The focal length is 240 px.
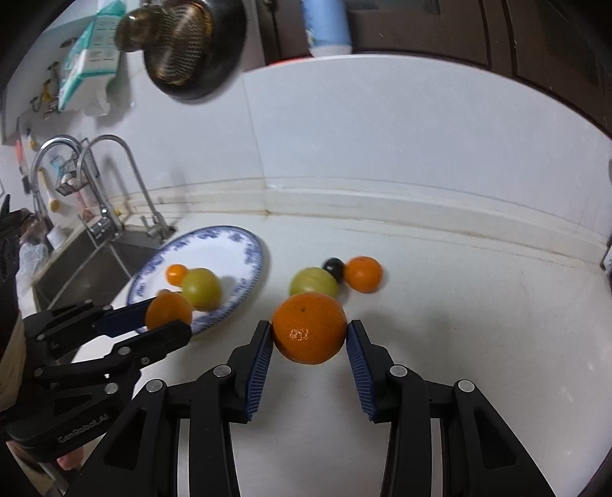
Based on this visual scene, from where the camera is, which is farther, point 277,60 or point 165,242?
point 165,242

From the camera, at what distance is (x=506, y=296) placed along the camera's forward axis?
0.702 feet

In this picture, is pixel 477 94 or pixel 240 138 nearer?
pixel 477 94

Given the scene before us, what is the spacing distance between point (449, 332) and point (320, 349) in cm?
16.7

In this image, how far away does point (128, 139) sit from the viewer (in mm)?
395

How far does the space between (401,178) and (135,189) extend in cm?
66.9

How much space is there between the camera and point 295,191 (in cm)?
36.6

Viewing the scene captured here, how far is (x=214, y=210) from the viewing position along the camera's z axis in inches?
17.56

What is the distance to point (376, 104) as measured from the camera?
0.245 meters

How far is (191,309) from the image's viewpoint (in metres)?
0.147

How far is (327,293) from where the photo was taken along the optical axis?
0.714ft

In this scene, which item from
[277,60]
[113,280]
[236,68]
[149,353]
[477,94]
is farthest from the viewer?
[113,280]

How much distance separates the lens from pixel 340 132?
28.8 centimetres

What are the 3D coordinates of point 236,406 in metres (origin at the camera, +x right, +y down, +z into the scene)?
(-0.024, 0.046, 0.064)

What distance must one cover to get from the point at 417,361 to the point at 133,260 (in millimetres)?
528

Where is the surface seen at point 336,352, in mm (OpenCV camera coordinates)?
(13, 45, 112)

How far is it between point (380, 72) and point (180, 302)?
1.062 ft

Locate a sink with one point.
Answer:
[96, 268]
